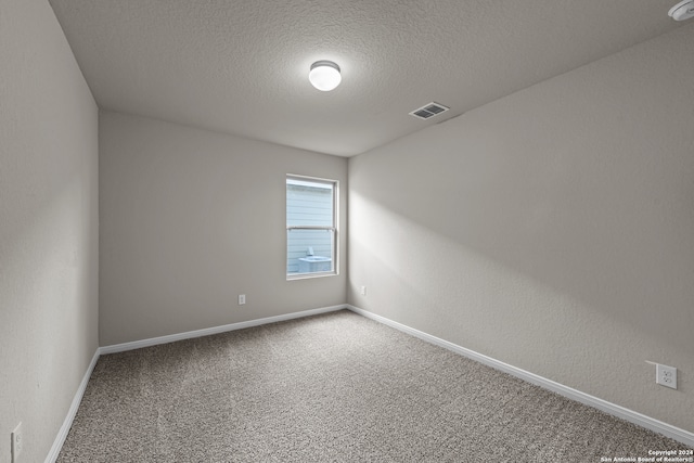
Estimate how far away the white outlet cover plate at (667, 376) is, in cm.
177.0
